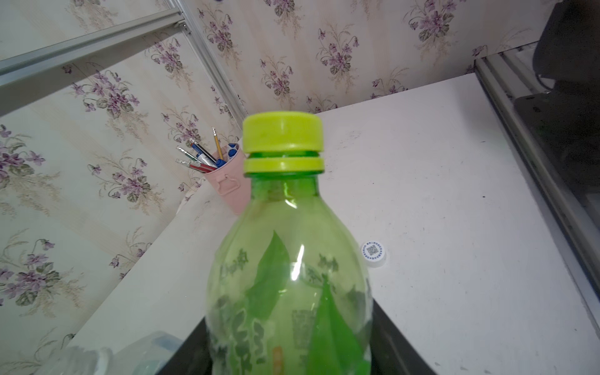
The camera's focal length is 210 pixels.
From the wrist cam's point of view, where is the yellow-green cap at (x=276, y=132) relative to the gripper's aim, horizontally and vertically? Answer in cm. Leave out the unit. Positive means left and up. (+0.7, +7.2)
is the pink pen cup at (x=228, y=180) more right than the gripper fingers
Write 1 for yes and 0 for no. 0
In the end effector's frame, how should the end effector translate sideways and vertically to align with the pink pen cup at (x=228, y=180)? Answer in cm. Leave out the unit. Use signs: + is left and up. (+12.9, -8.5)
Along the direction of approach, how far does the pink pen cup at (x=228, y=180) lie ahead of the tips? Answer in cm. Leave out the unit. 29.8
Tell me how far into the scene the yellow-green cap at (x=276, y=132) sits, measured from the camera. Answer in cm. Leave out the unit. 6.8
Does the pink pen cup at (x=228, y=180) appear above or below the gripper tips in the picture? above
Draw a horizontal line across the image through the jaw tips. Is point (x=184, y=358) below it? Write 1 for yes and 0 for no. 1
